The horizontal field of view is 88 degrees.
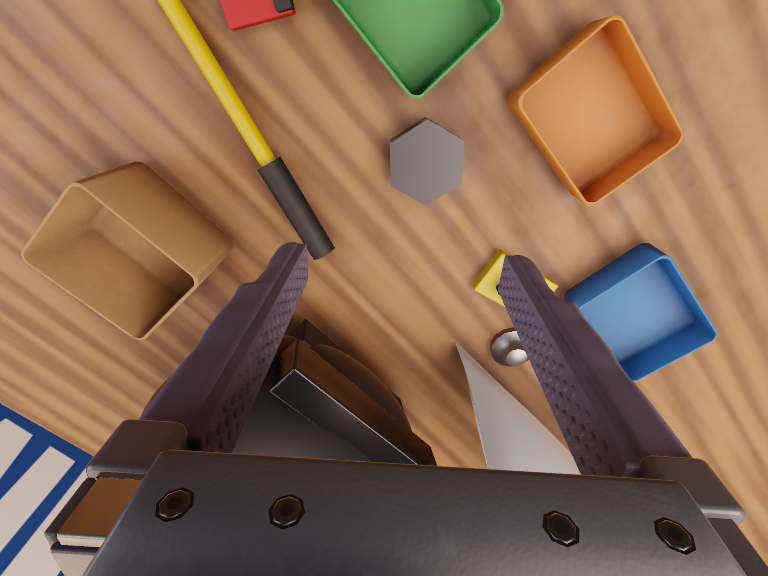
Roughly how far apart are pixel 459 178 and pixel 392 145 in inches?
2.63

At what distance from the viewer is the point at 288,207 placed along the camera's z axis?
14.79 inches

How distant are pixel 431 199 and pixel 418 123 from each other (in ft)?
0.22

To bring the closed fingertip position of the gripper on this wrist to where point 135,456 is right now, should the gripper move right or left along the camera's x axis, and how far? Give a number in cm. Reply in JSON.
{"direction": "left", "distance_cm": 5.1}

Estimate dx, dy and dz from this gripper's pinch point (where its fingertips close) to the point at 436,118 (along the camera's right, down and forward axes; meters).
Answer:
(0.039, -0.144, 0.192)

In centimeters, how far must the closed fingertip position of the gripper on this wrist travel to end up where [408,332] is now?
31.0

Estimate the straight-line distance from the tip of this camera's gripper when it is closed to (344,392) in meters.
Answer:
0.21

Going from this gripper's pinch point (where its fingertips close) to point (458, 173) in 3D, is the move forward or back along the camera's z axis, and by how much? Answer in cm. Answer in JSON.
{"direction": "forward", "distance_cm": 18.9}

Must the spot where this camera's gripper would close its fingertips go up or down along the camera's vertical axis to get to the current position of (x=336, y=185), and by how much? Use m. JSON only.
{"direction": "up", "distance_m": 0.092}

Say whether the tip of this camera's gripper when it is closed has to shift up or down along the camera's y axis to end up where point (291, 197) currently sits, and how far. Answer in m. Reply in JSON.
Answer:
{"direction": "up", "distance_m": 0.076}

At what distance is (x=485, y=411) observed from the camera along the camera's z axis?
388mm

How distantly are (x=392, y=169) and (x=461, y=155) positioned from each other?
0.06 metres

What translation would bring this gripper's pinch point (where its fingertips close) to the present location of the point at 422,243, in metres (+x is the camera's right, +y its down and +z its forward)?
(0.032, -0.038, 0.249)

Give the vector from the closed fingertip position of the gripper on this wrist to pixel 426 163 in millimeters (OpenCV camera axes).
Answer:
(29, -102, 186)

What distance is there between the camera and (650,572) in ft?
0.16

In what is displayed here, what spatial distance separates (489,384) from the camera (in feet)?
1.43

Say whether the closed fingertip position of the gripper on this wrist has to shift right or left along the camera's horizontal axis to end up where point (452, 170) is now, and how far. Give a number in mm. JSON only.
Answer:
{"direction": "right", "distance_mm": 53}

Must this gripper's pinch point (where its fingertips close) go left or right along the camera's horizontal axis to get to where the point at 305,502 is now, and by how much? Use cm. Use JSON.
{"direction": "left", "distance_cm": 1.9}

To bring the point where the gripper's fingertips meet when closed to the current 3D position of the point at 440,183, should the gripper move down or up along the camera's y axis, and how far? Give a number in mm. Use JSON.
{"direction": "up", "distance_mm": 86}

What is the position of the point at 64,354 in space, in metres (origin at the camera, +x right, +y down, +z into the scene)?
(-0.401, 0.083, 0.500)
